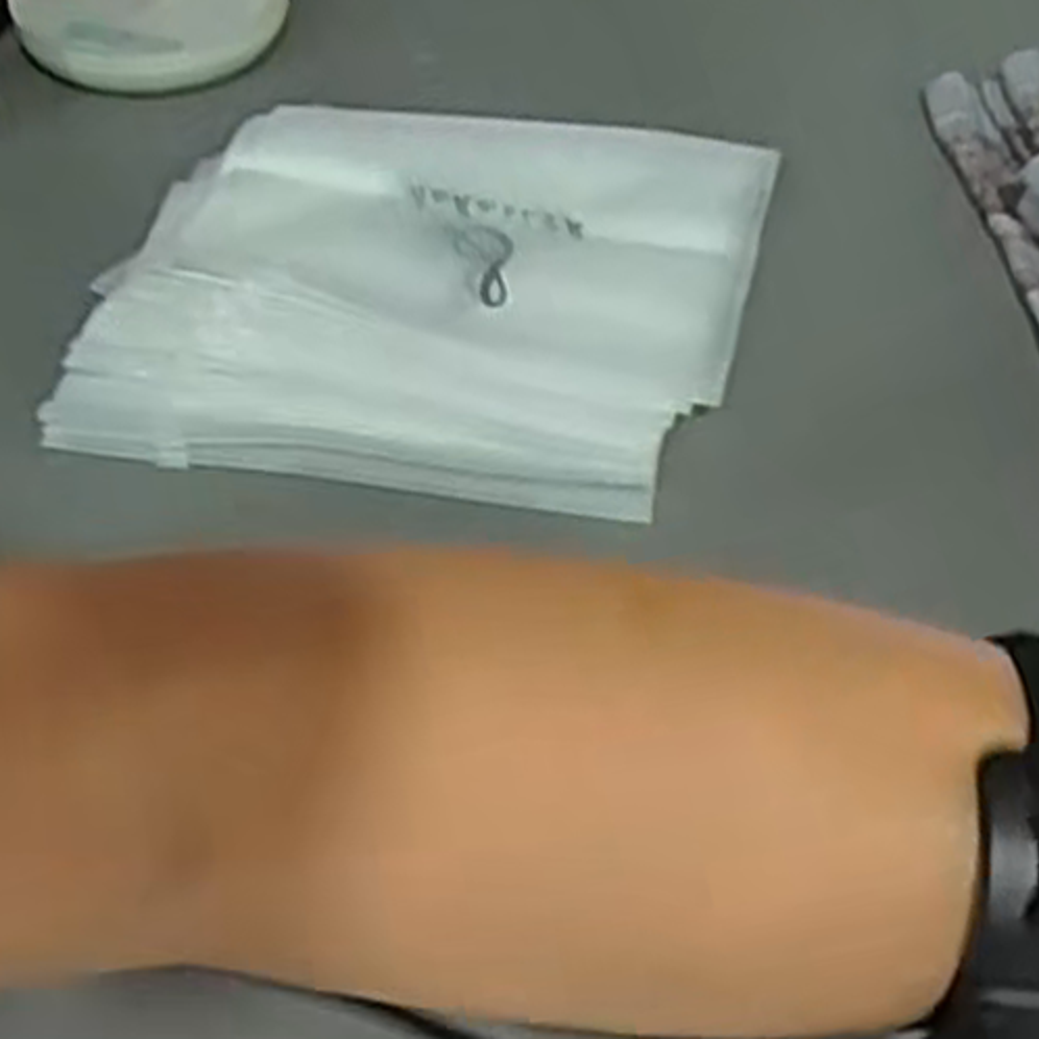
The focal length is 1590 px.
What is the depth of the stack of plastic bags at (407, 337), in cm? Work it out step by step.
Edges: (94, 282), (733, 361)
True span ≈ 26.5 cm
Apparent span = √((733 − 94)² + (361 − 282)²) = 644 px
Distance from the camera = focal length × true span ÷ apparent span = 1590 × 26.5 ÷ 644 = 65.4 cm
